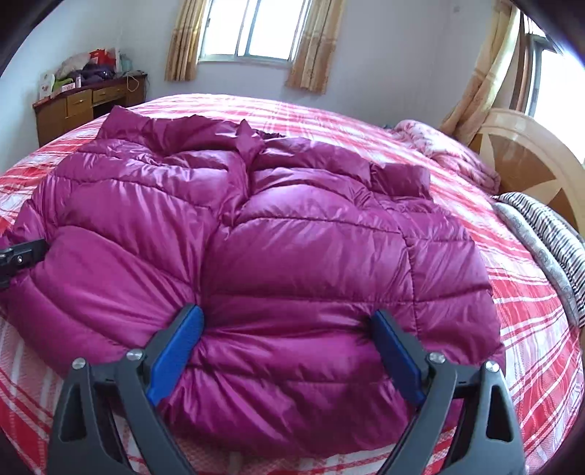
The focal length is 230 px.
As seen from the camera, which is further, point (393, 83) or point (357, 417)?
point (393, 83)

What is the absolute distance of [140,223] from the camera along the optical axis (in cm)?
10.5

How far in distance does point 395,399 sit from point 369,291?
58 millimetres

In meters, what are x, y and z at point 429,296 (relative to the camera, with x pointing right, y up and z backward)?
(0.085, -0.027, -0.111)

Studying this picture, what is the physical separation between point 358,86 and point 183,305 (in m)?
2.26

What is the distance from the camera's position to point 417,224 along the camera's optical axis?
14.6 centimetres

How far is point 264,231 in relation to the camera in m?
0.12

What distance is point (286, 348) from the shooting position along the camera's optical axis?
9.2cm

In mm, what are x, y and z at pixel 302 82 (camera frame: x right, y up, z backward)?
(145, 1450, -1544)

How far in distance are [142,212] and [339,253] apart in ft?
0.37

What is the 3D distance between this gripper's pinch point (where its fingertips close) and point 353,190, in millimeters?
108

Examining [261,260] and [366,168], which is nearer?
[261,260]

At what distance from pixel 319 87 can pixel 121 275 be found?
2.13 meters

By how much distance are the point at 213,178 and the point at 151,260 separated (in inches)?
2.63

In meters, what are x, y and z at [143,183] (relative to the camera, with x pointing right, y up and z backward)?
(-0.092, 0.043, -0.120)

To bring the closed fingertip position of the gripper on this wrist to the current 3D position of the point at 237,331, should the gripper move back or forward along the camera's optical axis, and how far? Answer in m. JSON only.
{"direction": "back", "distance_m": 0.030}

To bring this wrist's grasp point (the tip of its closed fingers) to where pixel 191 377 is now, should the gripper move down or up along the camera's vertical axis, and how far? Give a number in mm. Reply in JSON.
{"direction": "down", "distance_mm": 20}

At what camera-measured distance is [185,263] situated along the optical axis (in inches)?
4.29

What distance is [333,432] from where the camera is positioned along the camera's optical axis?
0.07 m

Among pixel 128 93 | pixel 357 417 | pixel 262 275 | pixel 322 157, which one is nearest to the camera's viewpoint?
pixel 357 417

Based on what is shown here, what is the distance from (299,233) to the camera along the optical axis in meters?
0.12

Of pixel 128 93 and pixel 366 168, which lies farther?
pixel 128 93

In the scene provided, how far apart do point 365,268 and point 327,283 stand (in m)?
0.02

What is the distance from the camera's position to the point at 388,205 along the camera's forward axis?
17.2 cm

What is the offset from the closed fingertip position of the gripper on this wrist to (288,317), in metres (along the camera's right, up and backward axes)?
(0.000, 0.005, 0.029)

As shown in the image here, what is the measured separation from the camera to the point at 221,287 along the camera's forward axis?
10.9cm

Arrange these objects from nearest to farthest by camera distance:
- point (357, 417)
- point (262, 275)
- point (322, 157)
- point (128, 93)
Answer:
point (357, 417) → point (262, 275) → point (322, 157) → point (128, 93)
